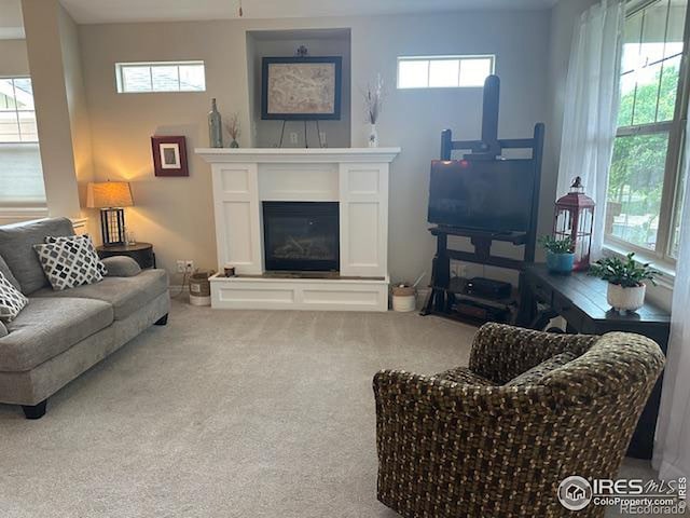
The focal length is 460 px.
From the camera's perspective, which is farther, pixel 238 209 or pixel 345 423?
pixel 238 209

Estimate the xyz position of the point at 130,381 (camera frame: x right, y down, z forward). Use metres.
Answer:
(-1.39, 0.80, 3.02)

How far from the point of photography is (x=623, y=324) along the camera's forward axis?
2.09 metres

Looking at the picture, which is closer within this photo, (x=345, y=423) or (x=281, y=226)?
(x=345, y=423)

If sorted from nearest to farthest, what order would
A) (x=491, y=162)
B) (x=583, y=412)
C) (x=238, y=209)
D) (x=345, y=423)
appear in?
1. (x=583, y=412)
2. (x=345, y=423)
3. (x=491, y=162)
4. (x=238, y=209)

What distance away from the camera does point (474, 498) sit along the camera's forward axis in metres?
1.54

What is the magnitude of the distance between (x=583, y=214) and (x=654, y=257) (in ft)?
1.69

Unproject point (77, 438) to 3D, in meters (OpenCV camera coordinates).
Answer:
(-1.38, 0.93, 2.39)

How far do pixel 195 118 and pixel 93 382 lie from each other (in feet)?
8.83

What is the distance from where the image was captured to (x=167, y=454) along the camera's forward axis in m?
2.25

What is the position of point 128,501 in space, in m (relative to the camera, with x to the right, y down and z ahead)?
(-0.91, 1.02, 1.94)

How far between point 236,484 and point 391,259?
2948 mm

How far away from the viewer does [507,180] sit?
3.72m

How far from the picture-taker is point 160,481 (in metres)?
2.06

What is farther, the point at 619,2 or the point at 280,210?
the point at 280,210

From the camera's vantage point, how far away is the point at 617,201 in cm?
304

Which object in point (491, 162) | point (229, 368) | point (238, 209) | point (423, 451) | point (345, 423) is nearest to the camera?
point (423, 451)

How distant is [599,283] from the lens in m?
2.72

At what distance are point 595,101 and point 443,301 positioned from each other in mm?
2040

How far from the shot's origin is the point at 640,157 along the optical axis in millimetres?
2787

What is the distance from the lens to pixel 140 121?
462cm

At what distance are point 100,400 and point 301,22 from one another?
139 inches

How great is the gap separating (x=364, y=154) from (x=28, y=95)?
12.3 ft
